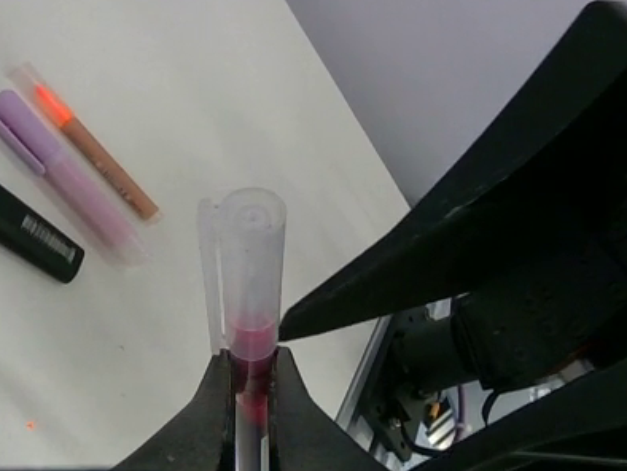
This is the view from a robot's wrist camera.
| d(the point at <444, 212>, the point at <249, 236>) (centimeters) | 8.7 |
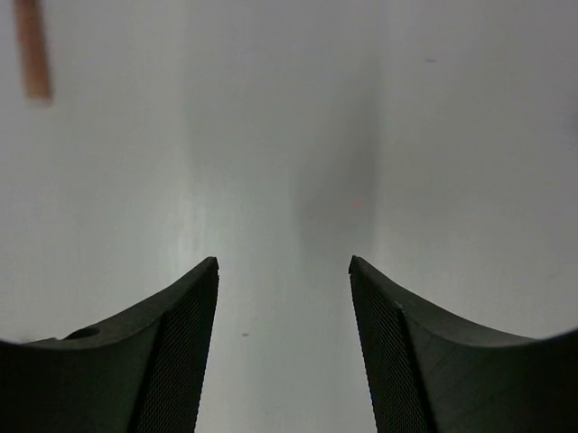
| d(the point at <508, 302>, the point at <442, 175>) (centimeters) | 9.0 |
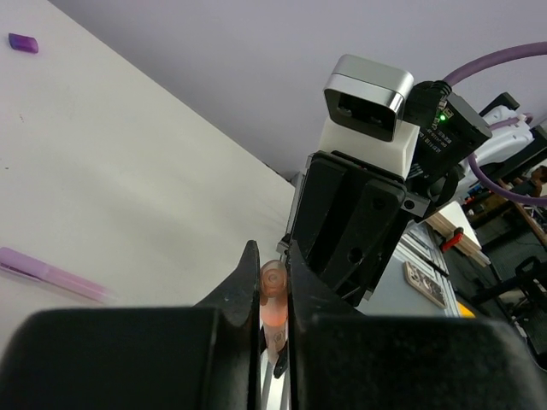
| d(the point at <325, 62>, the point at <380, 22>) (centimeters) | 12.1 |
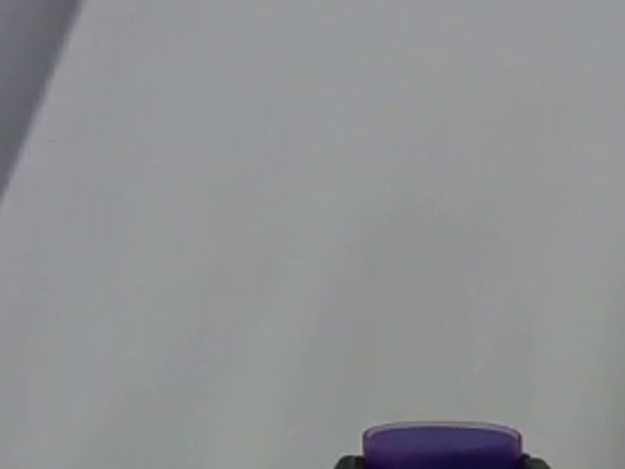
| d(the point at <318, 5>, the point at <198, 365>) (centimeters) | 25.2 |
